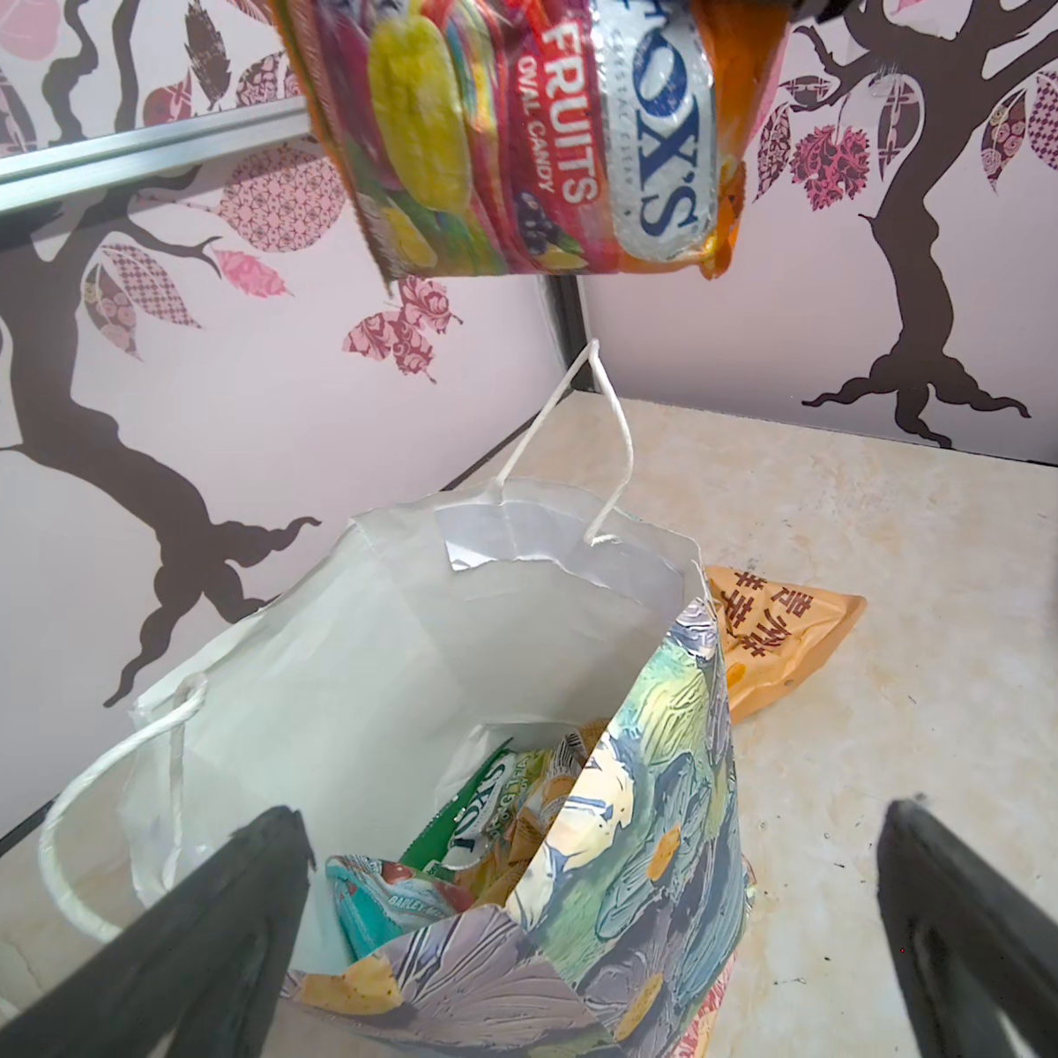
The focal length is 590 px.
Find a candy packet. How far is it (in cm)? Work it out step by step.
Position in the image: (533, 137)
Edges: (318, 139), (750, 139)
Size in pixels = 750 - 318 = 432 px
Physical size ≈ 13.9 cm
Depth = focal length * physical size / size in pixels = 590 * 13.9 / 432 = 19.0 cm
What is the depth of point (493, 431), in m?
0.91
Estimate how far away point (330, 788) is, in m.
0.31
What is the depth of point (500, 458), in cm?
83.4
